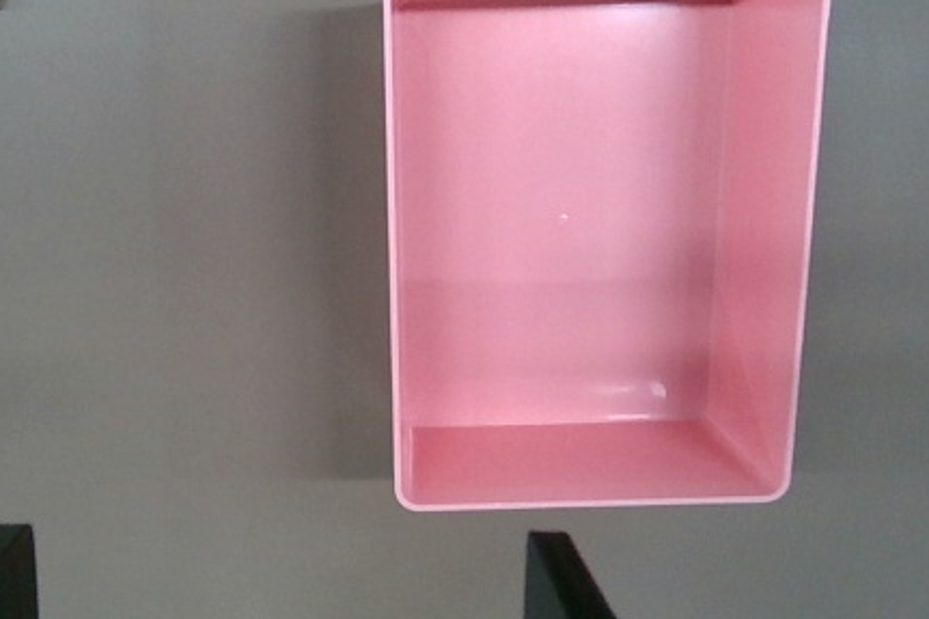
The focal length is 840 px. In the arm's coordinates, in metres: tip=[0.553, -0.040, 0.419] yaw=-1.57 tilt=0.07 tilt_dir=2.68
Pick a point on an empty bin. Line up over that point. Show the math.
Empty bin: at (802, 218)
Where the gripper would land: (341, 219)
Offset right in the image ~ 0.265 m
Offset up in the image ~ 0.014 m
Image right, in the arm's axes = (cos(yaw), sin(yaw)) = (cos(-1.57), sin(-1.57)) = (0.001, -1.000)
Image up, in the arm's axes = (-sin(yaw), cos(yaw)) = (1.000, 0.001)
Move = offset right * image right + offset up * image up = 0.265 * (0.001, -1.000) + 0.014 * (1.000, 0.001) = (0.014, -0.265) m
Goal = tip + move = (0.553, -0.040) + (0.014, -0.265) = (0.567, -0.305) m
Distance to move = sqrt(0.014**2 + (-0.265)**2) = 0.265 m
Lined up already (within 0.02 m)? 0.265 >= 0.02, so no
